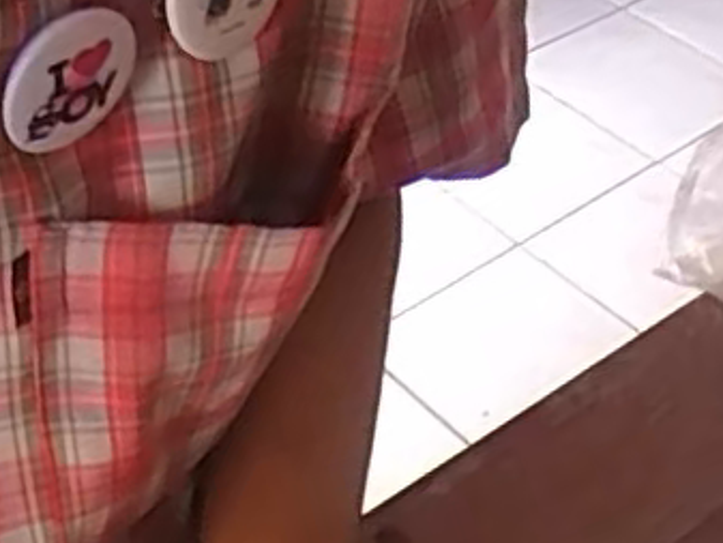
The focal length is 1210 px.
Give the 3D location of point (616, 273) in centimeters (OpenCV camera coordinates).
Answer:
(34.5, 0.3, 168.4)

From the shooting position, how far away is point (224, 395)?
0.988 feet

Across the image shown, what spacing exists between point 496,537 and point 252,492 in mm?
100

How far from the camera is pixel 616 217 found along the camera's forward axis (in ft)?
5.679

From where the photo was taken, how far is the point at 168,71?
0.809 feet

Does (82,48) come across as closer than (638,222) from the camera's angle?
Yes

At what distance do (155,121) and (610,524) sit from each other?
0.236 meters

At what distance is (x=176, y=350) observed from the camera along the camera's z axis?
27.1 centimetres

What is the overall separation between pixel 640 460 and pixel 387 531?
0.098m

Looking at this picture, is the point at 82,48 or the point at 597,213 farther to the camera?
the point at 597,213

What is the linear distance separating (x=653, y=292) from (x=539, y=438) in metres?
1.285

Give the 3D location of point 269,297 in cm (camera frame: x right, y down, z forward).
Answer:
(-2.1, 0.6, 27.8)

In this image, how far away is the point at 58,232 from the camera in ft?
0.796

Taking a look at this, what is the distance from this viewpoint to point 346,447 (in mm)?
385

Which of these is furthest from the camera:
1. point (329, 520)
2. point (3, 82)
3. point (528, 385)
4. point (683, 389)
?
point (528, 385)

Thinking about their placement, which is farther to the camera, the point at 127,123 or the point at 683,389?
the point at 683,389

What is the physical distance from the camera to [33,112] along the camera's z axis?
0.222 metres

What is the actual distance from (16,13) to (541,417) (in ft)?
0.905

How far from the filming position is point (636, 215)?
174.0 centimetres

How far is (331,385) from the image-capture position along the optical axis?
394 millimetres

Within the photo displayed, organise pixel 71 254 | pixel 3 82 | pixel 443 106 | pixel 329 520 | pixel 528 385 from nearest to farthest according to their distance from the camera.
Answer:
pixel 3 82
pixel 71 254
pixel 329 520
pixel 443 106
pixel 528 385

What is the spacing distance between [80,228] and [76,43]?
0.136ft

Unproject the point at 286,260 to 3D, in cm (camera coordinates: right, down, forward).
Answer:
(-1.7, -0.2, 27.0)
